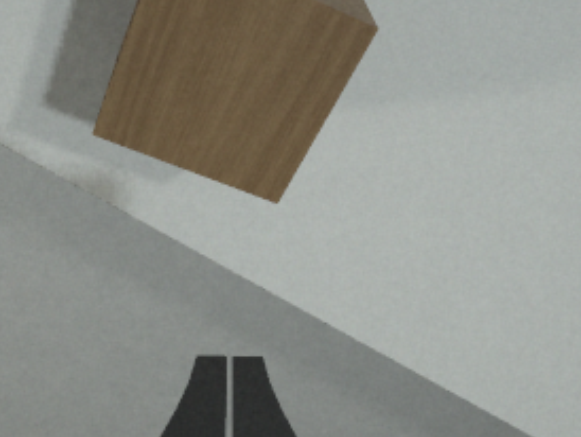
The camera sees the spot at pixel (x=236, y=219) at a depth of 0.293 m.
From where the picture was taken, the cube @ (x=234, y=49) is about 0.189 m away.
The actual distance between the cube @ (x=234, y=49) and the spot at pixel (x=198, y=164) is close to 0.037 m.
